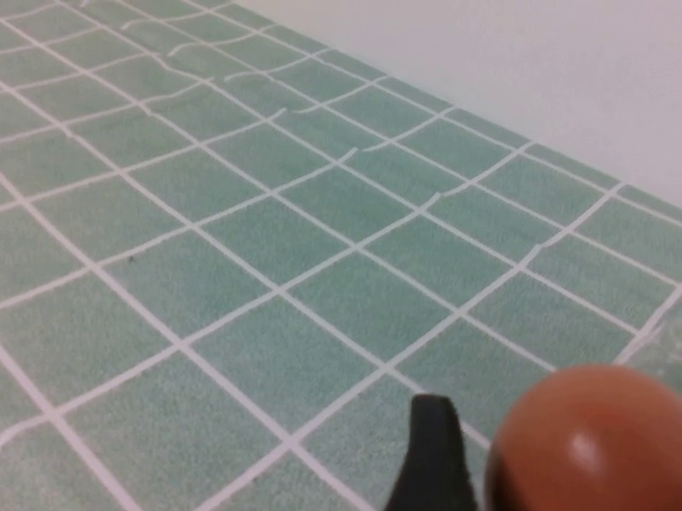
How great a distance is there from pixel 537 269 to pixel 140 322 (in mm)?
147

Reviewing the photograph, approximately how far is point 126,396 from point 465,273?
12.8 cm

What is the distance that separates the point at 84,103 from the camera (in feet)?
1.018

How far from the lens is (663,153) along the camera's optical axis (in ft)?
0.956

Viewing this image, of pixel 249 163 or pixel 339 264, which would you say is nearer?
pixel 339 264

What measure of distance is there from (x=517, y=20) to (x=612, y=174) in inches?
3.58

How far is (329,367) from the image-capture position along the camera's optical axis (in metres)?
0.197

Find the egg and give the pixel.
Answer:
[586,442]

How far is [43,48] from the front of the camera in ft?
1.160

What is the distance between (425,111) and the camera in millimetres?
345

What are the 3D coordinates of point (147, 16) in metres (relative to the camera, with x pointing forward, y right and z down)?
(0.405, -0.116, -0.155)

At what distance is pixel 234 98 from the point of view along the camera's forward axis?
0.332 m

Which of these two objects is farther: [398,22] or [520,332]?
[398,22]

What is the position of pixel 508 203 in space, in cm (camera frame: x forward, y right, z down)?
(28.1, 7.7, -2.6)

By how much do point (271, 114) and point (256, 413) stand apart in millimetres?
186

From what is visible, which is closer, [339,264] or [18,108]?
[339,264]

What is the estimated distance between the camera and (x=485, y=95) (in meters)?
0.342

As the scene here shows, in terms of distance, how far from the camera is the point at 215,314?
0.210 meters
